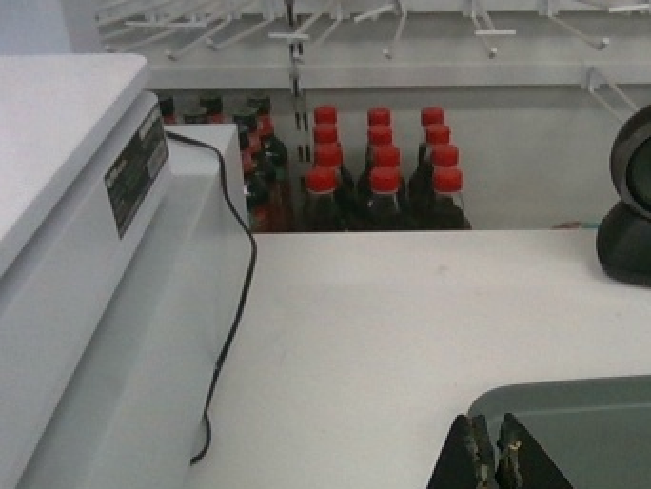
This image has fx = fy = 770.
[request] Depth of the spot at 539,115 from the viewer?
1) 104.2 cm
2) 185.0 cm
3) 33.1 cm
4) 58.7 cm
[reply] 1
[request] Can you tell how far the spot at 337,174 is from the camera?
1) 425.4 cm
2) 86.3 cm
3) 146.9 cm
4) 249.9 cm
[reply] 2
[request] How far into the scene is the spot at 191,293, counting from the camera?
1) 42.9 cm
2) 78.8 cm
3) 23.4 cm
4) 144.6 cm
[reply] 1
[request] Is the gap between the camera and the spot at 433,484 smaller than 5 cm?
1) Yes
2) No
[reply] 2
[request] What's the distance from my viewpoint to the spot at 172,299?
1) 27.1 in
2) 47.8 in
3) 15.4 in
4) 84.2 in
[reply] 3
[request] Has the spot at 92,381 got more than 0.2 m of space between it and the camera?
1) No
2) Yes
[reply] 2
